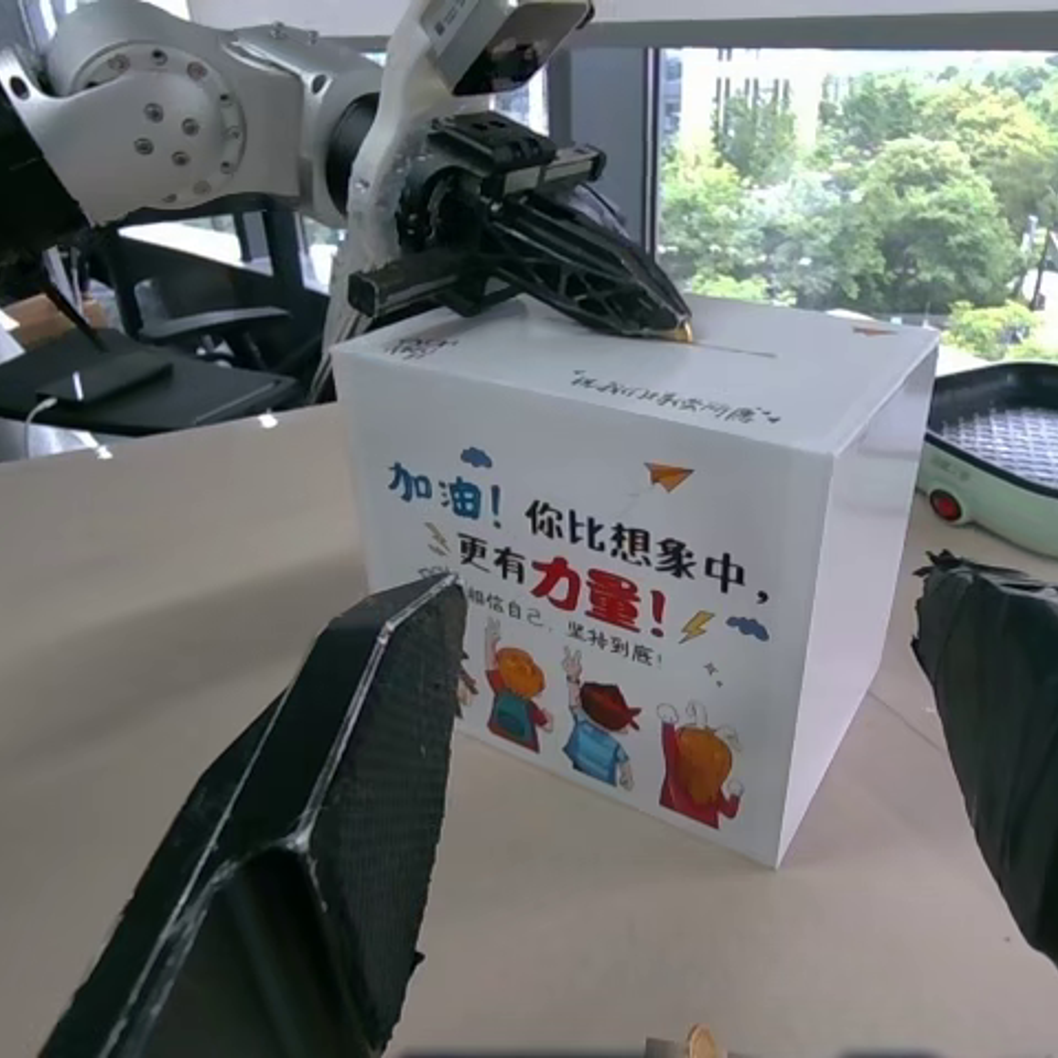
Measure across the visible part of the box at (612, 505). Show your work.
True size: about 15.5 cm
Opposite edges: (570, 779), (638, 341)
Size in the image = sqrt((638 - 570)^2 + (779 - 341)^2) = 443 px
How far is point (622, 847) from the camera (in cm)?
29.0
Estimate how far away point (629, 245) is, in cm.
29.5
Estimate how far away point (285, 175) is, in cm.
33.8
